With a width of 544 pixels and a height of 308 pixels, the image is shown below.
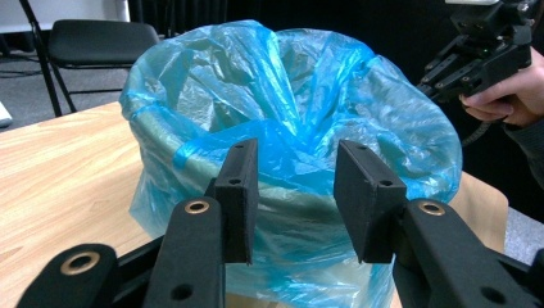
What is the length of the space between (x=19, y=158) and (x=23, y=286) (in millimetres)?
181

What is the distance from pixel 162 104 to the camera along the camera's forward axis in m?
0.14

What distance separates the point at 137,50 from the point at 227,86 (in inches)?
40.50

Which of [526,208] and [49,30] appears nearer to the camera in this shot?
[526,208]

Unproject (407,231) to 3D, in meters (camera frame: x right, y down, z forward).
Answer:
(0.033, 0.019, 0.068)

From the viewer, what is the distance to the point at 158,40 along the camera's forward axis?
45.64 inches

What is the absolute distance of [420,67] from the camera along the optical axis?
1150 millimetres

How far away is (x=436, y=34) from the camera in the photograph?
1069 millimetres

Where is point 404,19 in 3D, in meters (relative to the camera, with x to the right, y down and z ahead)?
(0.541, -0.548, 1.128)

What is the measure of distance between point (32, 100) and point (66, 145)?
54.94 inches

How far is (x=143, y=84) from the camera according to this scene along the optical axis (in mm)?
148

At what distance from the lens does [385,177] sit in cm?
7.8

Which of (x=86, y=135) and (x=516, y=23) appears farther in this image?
(x=86, y=135)

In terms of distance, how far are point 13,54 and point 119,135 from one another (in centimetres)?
184.3

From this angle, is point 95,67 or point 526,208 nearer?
point 95,67

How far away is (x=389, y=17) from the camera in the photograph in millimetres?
1161

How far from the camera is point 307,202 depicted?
0.10m
